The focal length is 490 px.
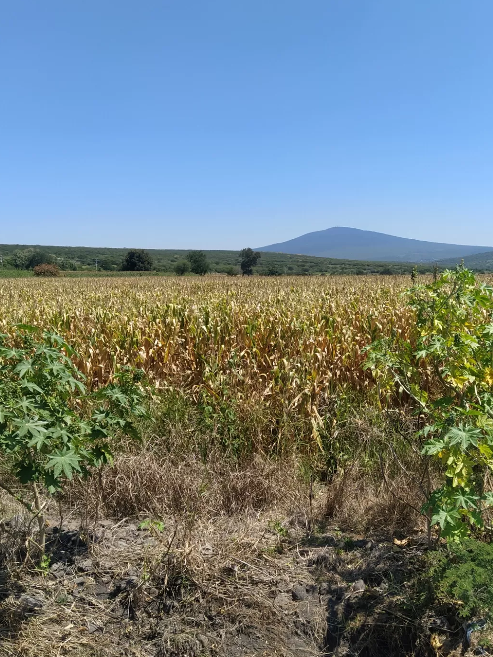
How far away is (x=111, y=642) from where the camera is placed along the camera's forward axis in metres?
2.51

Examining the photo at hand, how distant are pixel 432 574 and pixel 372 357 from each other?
128cm

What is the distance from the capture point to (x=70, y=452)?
8.15 ft

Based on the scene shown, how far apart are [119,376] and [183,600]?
53.4 inches

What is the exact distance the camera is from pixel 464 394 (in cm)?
281

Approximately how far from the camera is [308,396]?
472 centimetres

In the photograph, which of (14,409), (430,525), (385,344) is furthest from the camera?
(385,344)

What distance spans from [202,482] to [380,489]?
1.35 meters

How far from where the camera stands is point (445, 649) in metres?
2.24

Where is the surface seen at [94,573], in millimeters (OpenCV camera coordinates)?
(-913, 1476, 2937)

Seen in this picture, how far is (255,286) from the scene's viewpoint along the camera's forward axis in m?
22.0

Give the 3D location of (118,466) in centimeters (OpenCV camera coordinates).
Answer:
(-99, 107, 379)

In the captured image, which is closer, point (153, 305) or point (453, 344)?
point (453, 344)

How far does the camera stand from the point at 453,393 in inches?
123

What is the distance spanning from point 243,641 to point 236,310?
6.06 meters

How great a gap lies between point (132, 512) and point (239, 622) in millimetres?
1343

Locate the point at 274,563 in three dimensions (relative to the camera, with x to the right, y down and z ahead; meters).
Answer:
(0.17, 1.44, 2.92)

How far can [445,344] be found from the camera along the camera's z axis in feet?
8.67

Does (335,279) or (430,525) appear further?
(335,279)

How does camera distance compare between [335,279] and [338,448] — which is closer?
[338,448]

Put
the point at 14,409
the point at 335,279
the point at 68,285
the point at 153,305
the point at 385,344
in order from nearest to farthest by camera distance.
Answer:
the point at 14,409
the point at 385,344
the point at 153,305
the point at 68,285
the point at 335,279

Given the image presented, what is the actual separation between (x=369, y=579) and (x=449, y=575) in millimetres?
553

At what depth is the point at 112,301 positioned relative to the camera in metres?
11.1
